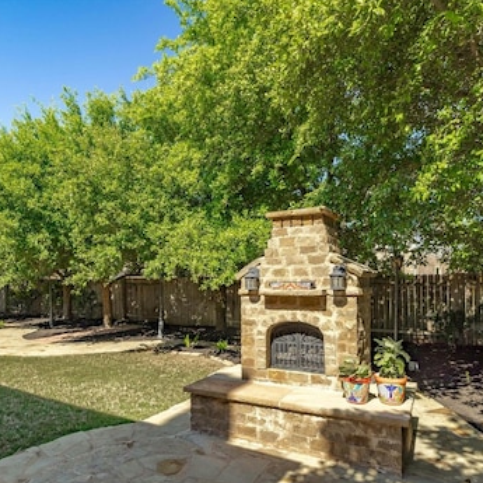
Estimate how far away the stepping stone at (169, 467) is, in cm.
404.5
